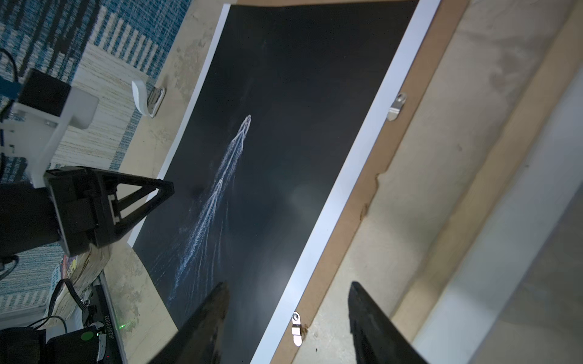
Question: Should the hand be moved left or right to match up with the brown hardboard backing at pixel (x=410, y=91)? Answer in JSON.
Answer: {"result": "right"}

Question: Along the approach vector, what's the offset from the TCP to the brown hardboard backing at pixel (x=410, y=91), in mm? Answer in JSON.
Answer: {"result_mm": 113}

